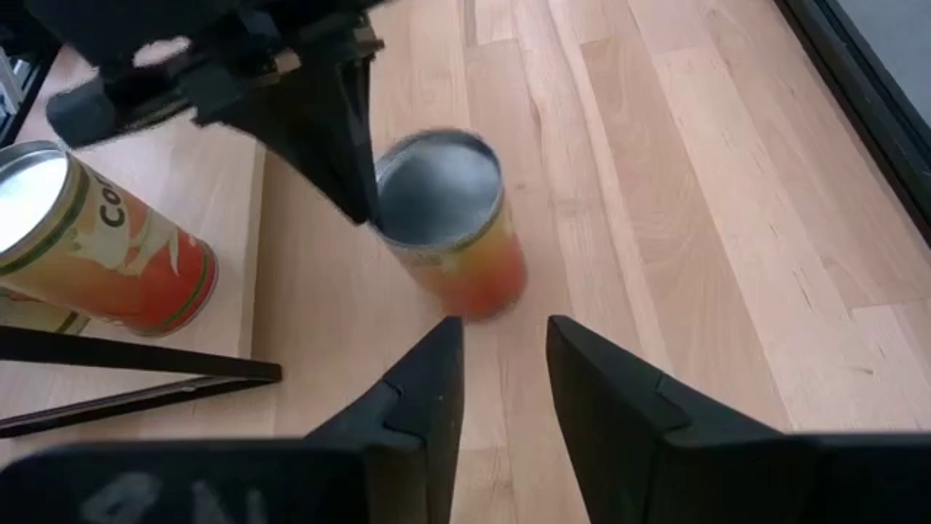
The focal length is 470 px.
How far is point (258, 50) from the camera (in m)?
0.173
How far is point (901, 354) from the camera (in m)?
0.234
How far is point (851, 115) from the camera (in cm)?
29.3
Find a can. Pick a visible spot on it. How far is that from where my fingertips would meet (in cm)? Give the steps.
Where the fingertips would meet: at (512, 339), depth ~ 10.9 cm
Can: at (98, 256), depth ~ 21.6 cm
Forward = object depth - fingertip depth = 21.6 - 10.9 = 10.7 cm
Right of the fingertips ~ -18.2 cm
Down from the fingertips ~ -2.0 cm
Total distance = sqrt(forward**2 + right**2 + down**2) = sqrt(10.7**2 + (-18.2)**2 + (-2.0)**2) = 21.2 cm
